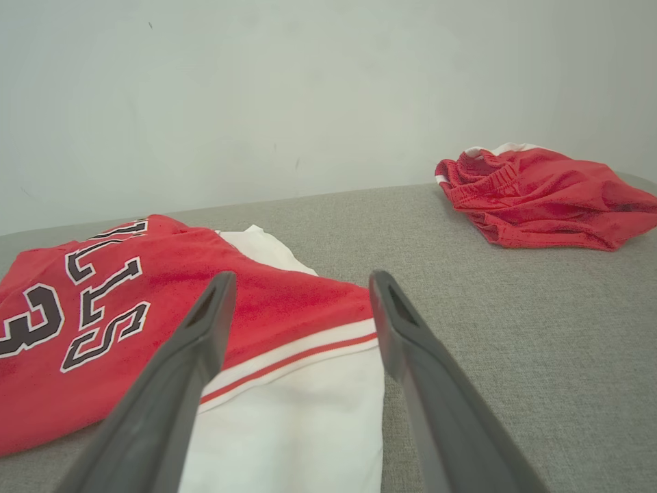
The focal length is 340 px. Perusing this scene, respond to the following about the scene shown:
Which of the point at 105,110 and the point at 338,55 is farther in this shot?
the point at 105,110

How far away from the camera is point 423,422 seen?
6.7 centimetres

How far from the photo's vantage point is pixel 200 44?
1.672 ft

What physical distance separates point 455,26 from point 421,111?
11.5 cm

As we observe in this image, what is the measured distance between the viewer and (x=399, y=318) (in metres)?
0.091

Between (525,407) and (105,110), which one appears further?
(105,110)

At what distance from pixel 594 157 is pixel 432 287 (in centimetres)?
49.2

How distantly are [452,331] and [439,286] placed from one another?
44mm

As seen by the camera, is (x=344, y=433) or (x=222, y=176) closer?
(x=344, y=433)

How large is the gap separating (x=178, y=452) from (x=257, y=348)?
127mm

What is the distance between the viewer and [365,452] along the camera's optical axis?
0.514 feet

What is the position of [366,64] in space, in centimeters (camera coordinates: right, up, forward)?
(5.6, 26.8, 51.0)

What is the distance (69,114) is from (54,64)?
0.077m

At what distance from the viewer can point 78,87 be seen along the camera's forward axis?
545mm

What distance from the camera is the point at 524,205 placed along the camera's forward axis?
0.277 metres

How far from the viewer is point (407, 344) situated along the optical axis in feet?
0.270

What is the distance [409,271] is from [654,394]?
157 millimetres

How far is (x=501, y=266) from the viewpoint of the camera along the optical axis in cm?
25.9

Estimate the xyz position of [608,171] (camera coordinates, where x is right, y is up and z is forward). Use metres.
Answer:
(0.262, 0.070, 0.318)

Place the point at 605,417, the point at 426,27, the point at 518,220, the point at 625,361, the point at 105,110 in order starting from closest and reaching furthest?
the point at 605,417 → the point at 625,361 → the point at 518,220 → the point at 426,27 → the point at 105,110

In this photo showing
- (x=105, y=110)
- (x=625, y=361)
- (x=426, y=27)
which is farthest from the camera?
(x=105, y=110)

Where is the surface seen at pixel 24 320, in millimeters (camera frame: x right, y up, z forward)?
(-220, -53, 222)

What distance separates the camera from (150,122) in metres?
0.564
